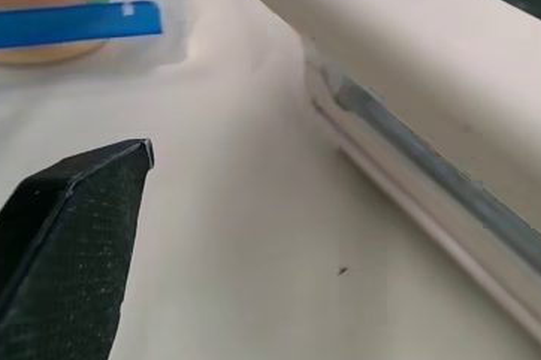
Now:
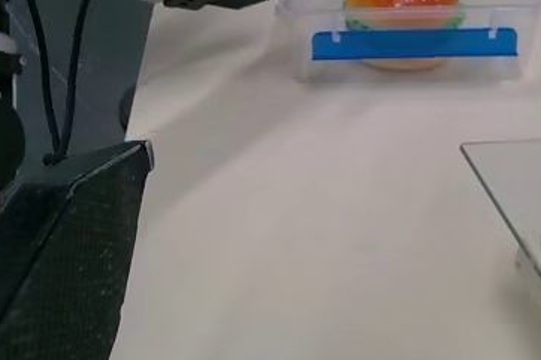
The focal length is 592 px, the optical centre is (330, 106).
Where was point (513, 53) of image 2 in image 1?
[157, 30]
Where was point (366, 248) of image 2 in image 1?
out of view
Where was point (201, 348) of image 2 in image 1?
out of view
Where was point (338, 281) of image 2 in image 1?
out of view
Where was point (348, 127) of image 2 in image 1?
out of view
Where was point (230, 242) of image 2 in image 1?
out of view
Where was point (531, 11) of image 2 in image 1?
out of view
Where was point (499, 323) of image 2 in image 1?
out of view
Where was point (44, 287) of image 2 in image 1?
on the gripper
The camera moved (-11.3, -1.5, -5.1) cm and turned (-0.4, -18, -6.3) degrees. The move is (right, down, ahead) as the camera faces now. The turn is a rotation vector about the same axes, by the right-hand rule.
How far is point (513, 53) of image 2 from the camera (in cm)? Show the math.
In image 1: (157, 30)
Lens distortion: small
Without the rotation = (157, 30) rotated by (0.4, 18, 6.3) degrees = (356, 21)
Shift in x = 356 − 513 = -157 px
Pixels from centre = 356 − 330 = 26 px
Depth = (focal length × move right − pixels from centre × move ahead) ÷ shift = (592 × (-11.3) − 26 × (-5.1)) ÷ (-157) = (-6689.6 − (-132.6)) ÷ (-157) = -6557 ÷ (-157) = 41.8 cm
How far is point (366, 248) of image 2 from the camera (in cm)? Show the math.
In image 1: out of view, so can't triangulate
Depth by eye ≈ 31.5 cm
